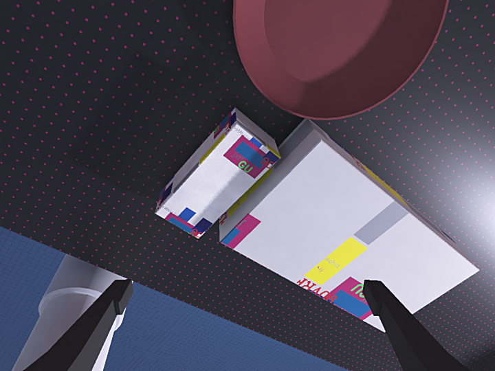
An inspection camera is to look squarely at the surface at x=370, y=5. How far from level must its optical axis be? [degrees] 90
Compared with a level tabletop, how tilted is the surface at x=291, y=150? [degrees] 90
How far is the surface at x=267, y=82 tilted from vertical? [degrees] 49
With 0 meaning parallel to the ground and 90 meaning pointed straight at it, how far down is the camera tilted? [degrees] 57
